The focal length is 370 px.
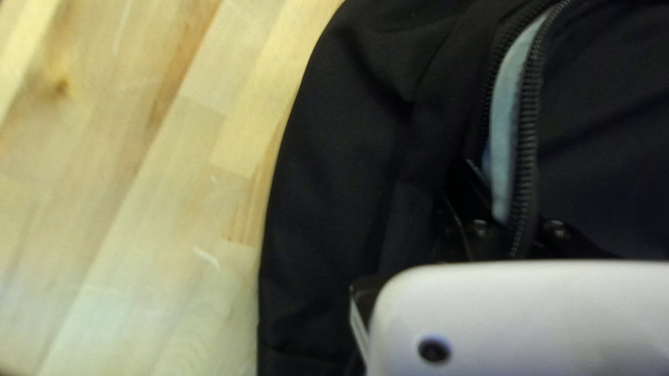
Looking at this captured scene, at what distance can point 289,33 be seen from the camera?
0.20m

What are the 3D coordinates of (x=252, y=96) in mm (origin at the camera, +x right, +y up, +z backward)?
(-43, 48, -204)

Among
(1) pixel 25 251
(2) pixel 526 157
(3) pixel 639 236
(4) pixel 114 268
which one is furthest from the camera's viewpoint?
(3) pixel 639 236

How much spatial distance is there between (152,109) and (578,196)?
0.24 m

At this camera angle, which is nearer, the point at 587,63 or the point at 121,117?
the point at 121,117

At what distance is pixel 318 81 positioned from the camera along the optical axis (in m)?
0.21

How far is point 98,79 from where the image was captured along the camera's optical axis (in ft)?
0.55

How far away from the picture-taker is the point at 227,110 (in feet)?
0.66

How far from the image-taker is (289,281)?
0.22 metres

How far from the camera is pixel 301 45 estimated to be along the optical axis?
210 millimetres

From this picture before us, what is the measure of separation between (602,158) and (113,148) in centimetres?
26.7

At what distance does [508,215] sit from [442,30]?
10.9 cm

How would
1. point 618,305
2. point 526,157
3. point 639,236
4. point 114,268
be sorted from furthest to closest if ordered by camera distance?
point 639,236, point 114,268, point 526,157, point 618,305

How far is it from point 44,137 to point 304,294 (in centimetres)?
15.3

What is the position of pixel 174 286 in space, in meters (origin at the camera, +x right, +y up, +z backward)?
(-0.090, -0.060, -0.213)

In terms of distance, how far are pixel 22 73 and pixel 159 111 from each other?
0.176 ft

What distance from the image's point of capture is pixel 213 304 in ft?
0.75

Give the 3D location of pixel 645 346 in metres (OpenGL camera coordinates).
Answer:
(0.056, -0.029, -0.065)

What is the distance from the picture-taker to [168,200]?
0.649 ft

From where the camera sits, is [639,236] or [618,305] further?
[639,236]

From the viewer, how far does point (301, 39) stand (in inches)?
8.23

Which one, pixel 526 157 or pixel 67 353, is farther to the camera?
pixel 67 353

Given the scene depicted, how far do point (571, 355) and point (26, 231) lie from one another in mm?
211
